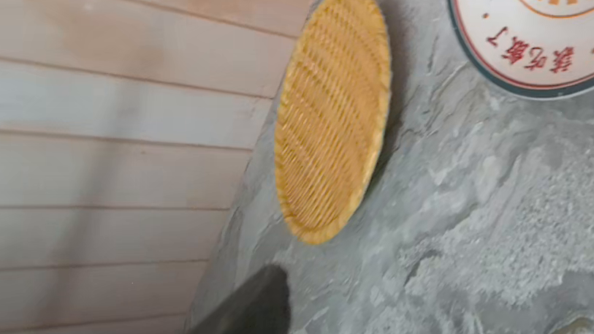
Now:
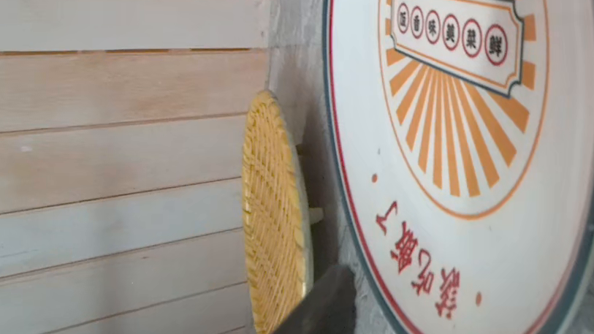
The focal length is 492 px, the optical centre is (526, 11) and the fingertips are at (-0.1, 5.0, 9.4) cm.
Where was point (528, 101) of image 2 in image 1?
out of view
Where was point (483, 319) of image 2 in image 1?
out of view
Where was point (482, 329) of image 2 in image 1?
out of view
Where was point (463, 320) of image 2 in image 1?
[578, 66]
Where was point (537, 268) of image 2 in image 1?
out of view
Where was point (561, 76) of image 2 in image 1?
out of view
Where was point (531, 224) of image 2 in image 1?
out of view
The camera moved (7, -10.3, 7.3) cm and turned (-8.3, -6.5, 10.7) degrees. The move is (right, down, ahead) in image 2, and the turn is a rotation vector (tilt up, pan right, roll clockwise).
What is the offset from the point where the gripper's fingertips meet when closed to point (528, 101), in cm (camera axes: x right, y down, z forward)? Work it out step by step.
In image 1: out of view, so can't triangulate
Depth ~ 13.5 cm
Right of the camera ~ 0.1 cm
Down from the camera ~ 2.3 cm
From the fingertips = (right, down, depth) - fingertips = (0.1, 2.3, 13.5) - (-0.1, 5.0, 9.4) = (0.2, -2.7, 4.1) cm
Between the fingers? no
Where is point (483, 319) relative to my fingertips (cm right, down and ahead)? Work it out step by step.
In image 1: out of view, so can't triangulate
Depth ~ 14.0 cm
Right of the camera ~ -1.2 cm
Down from the camera ~ 8.2 cm
From the fingertips = (right, down, depth) - fingertips = (-1.2, 8.2, 14.0) - (-0.1, 5.0, 9.4) = (-1.1, 3.2, 4.6) cm
Between the fingers? no
